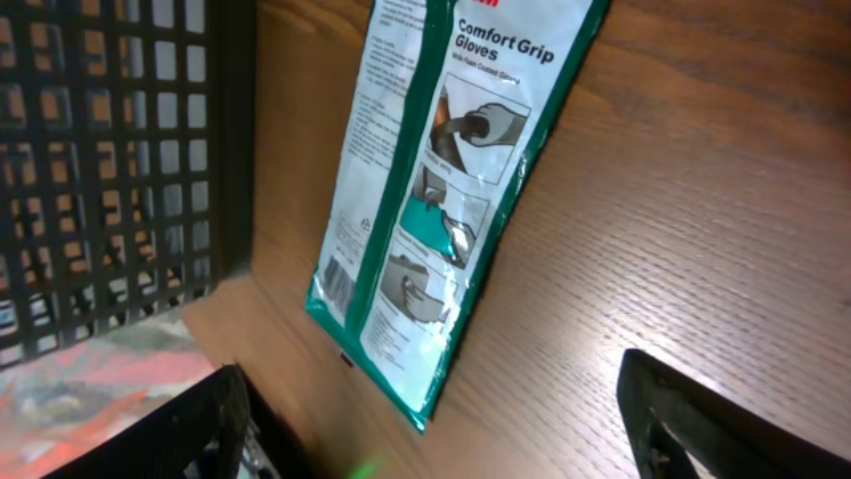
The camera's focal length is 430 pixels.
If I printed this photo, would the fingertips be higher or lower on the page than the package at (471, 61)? Lower.
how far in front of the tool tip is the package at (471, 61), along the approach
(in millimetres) 143 millimetres.
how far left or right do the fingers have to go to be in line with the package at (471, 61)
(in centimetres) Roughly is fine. 2 centimetres right.
